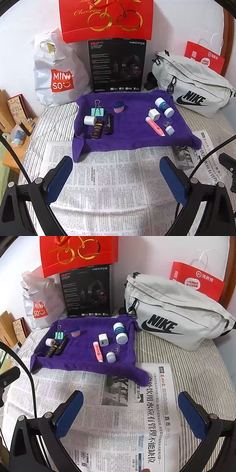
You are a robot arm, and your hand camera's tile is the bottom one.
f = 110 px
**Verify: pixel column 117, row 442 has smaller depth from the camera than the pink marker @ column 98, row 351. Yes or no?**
yes

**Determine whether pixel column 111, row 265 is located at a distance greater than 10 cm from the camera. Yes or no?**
yes

